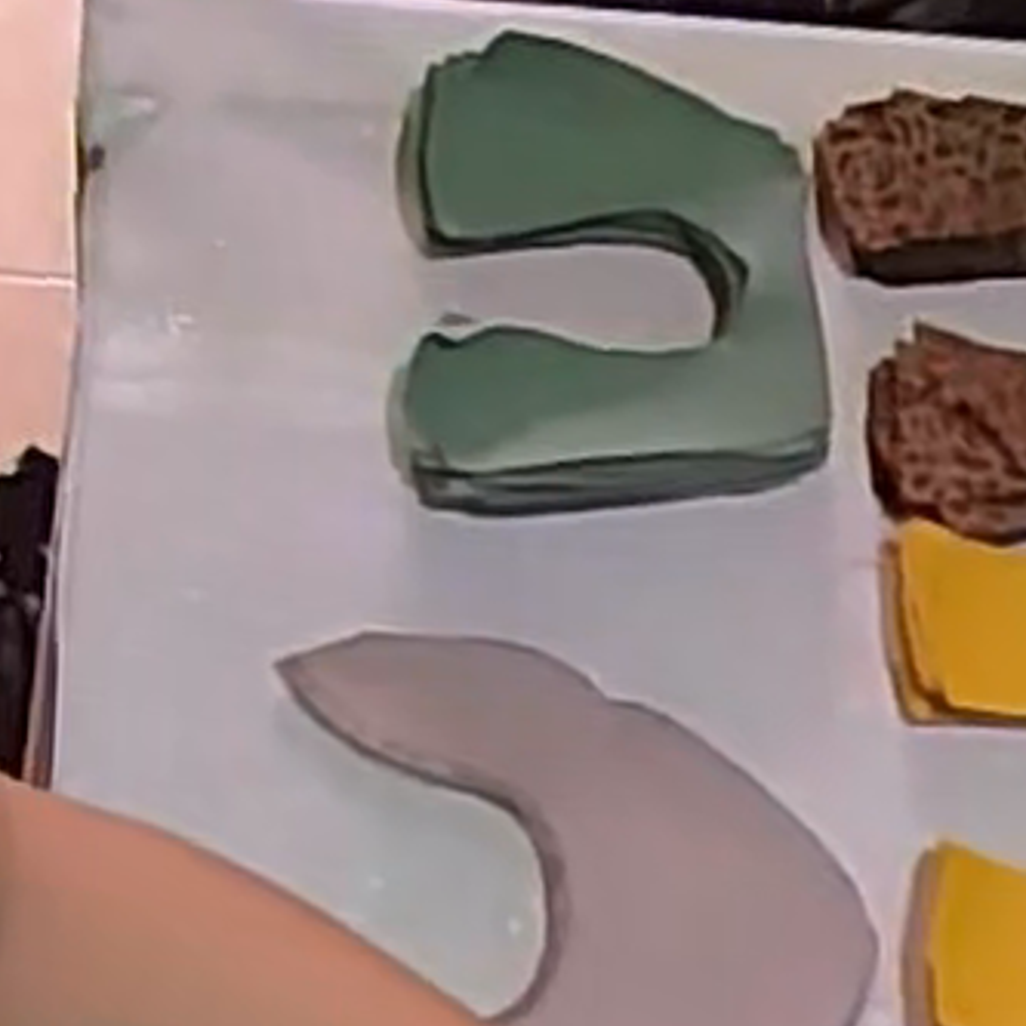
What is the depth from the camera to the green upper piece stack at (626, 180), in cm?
74.5
